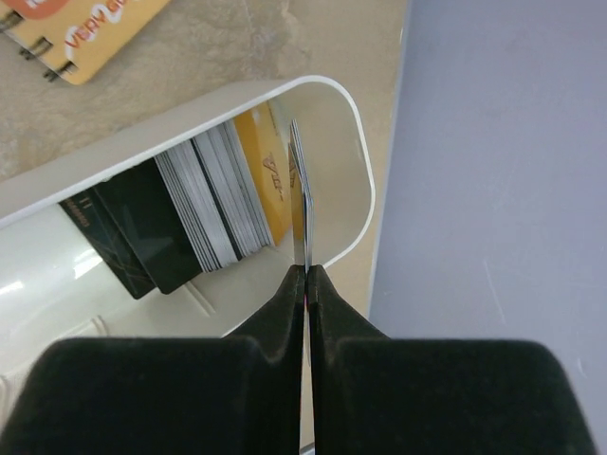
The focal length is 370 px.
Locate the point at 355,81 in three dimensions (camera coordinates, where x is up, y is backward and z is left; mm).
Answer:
(117, -289, -35)

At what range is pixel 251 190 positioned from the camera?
8.42 inches

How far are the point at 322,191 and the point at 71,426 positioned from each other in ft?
0.685

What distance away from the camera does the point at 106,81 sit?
0.194 m

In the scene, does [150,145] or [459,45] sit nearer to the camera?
[150,145]

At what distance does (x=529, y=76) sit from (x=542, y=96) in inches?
0.74

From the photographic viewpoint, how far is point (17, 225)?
0.189m

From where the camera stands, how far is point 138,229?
0.206 metres

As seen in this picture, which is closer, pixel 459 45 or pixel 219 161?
pixel 219 161

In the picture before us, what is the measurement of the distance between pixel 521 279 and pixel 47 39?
358 millimetres

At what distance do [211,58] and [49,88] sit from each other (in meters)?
0.087

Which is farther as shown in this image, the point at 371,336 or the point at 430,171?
the point at 430,171

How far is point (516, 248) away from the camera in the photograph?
316mm

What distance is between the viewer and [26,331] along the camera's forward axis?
204 millimetres

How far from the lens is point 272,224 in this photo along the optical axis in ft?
0.748

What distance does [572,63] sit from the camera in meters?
0.260

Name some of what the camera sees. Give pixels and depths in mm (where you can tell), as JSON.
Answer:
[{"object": "thin card", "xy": [301, 199]}, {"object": "white oblong tray", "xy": [354, 133], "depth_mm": 203}]

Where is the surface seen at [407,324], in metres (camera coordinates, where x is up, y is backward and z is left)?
(-0.103, -0.417, -0.109)
